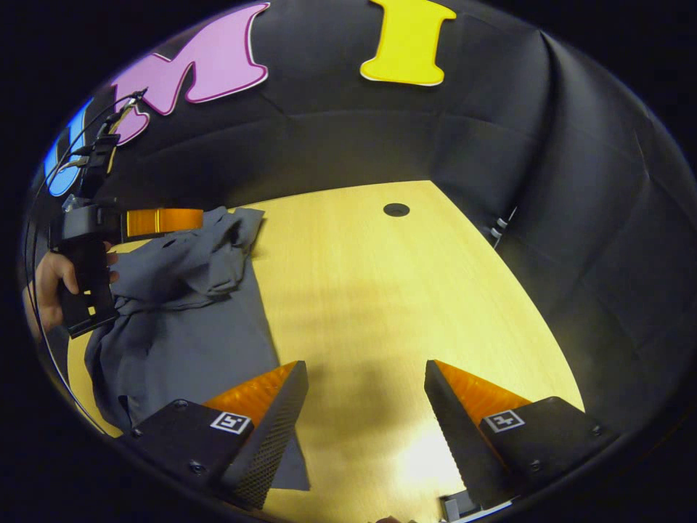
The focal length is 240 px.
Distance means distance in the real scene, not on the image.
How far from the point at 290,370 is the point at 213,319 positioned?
0.749 ft

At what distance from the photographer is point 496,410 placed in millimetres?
65

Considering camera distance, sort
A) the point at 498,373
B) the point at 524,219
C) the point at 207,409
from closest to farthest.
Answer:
the point at 207,409 < the point at 498,373 < the point at 524,219

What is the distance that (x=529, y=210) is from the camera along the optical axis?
0.43 m

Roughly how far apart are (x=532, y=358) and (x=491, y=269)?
174 millimetres

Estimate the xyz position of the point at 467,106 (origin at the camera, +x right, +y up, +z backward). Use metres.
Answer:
(0.245, 0.382, -0.342)

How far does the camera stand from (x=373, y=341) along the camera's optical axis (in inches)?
10.19

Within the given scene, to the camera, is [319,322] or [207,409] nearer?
[207,409]

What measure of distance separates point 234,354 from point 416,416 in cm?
22.7

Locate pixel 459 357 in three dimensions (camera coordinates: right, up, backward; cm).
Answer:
(12.7, -12.7, -22.6)

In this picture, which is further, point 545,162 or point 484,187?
point 484,187

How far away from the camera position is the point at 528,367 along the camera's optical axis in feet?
0.63

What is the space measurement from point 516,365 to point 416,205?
403mm

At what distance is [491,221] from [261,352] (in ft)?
2.19

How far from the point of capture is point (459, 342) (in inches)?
9.49

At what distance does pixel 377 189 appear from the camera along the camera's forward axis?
550 millimetres

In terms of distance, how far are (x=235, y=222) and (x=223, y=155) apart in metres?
0.17

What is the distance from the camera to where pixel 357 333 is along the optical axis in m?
0.27

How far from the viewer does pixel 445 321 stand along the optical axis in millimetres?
266

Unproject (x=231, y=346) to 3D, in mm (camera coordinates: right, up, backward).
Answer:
(-152, -122, -254)

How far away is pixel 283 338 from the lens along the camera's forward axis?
273mm

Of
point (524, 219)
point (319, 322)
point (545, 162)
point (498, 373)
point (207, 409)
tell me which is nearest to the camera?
point (207, 409)

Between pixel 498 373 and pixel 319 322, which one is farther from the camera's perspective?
pixel 319 322
